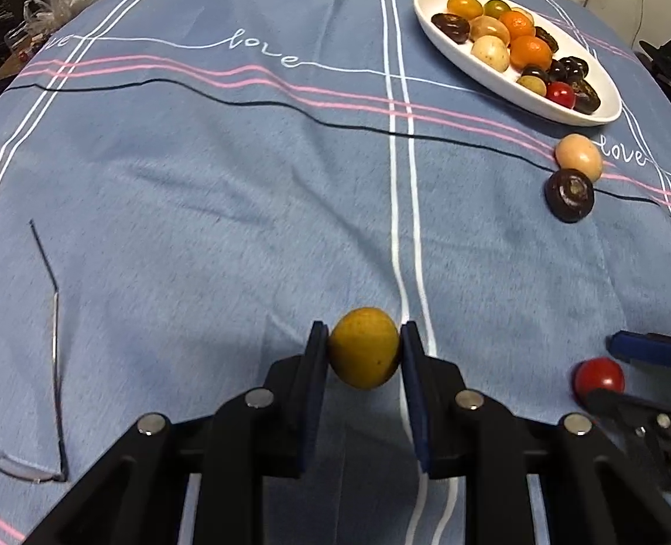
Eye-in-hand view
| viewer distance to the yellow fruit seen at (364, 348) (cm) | 10.6 |
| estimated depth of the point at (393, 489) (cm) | 14.0 |
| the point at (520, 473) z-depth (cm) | 5.3 |
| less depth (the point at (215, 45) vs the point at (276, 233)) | point at (276, 233) |
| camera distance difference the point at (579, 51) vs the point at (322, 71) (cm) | 5.9 |
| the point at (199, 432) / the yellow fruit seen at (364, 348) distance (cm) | 5.4 |
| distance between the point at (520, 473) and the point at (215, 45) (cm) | 33.1 |
